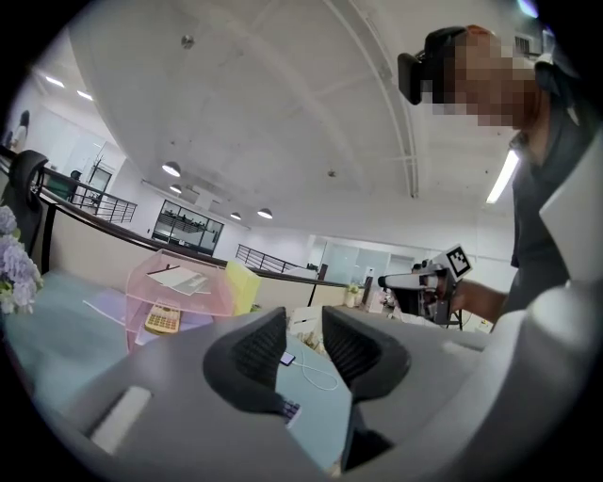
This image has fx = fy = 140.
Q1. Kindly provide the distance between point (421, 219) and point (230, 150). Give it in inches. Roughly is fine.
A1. My estimate is 214in.

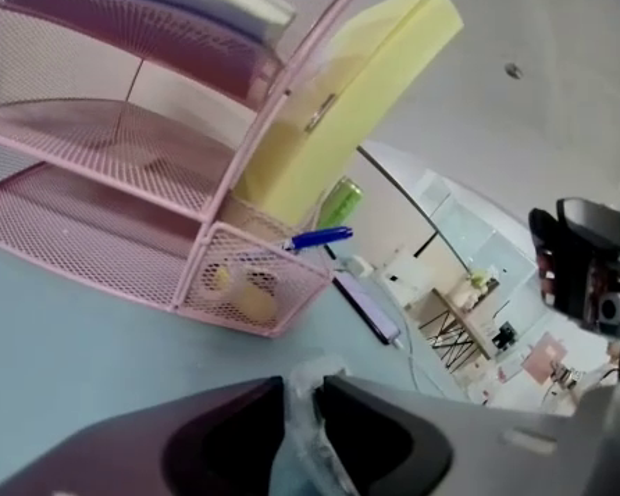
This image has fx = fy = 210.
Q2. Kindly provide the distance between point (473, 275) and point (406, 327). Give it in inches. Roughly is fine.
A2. My estimate is 58in.

